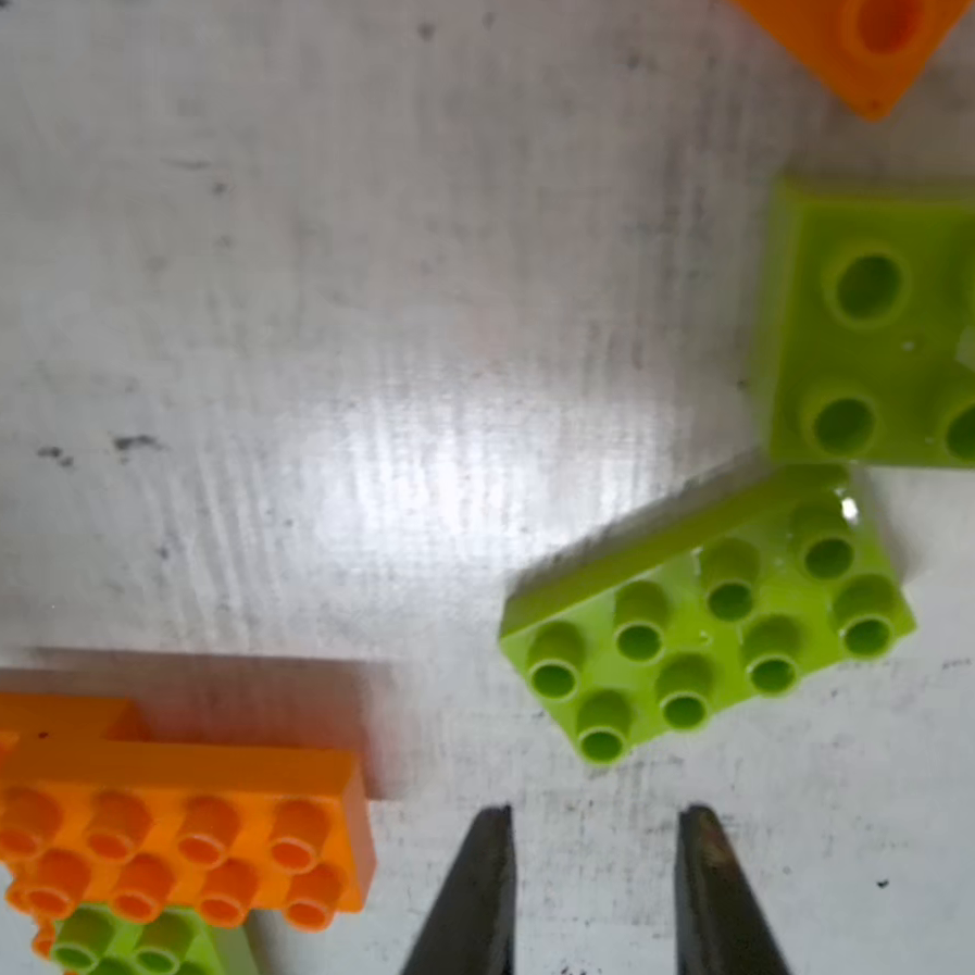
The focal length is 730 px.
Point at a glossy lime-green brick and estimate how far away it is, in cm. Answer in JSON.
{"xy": [747, 598], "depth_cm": 12.3}
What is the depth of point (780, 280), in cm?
9.4
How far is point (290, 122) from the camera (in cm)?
10.3
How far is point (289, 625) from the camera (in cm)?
14.1
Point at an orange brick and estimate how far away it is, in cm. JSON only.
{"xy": [138, 824], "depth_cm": 13.2}
